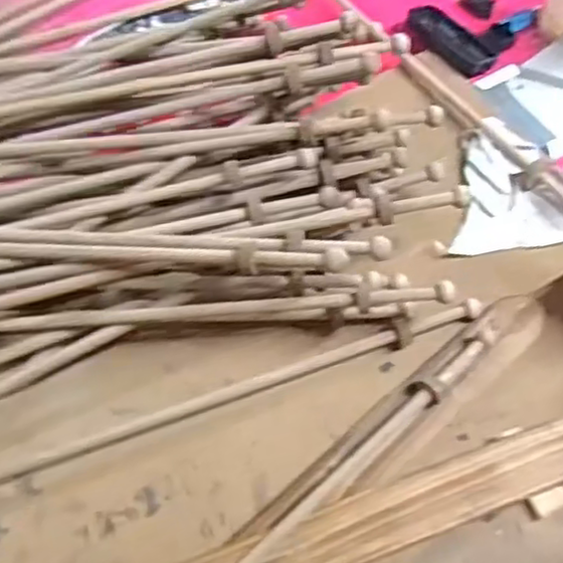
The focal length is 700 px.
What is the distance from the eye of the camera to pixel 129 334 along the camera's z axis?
0.60 m

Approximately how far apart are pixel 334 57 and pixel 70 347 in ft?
1.09

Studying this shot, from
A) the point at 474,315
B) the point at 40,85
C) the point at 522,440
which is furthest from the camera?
the point at 40,85

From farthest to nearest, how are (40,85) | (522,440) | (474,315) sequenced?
(40,85), (474,315), (522,440)

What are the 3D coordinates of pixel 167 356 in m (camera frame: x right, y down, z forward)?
(-0.097, 0.065, 0.601)

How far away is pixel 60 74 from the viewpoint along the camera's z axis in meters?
0.68

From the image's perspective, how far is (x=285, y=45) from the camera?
0.61 m

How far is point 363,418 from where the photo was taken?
0.56m

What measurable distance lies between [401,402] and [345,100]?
13.78 inches

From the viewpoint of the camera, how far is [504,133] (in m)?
0.67

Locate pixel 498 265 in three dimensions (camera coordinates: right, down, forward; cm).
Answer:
(20.7, -1.4, 65.5)

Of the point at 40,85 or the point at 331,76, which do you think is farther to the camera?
the point at 40,85

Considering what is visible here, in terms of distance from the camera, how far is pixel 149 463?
561mm

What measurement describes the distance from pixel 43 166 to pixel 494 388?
0.44 meters

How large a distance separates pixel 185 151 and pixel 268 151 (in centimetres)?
7.4

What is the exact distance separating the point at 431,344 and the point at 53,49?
1.740ft

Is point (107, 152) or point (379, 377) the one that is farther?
point (107, 152)

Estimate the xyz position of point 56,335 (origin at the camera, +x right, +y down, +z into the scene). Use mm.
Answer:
(-186, 46, 592)

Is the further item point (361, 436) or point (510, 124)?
point (510, 124)

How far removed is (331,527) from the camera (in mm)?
506

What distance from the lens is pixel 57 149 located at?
0.64 m

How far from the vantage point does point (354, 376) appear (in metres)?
0.58

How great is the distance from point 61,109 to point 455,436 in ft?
1.50
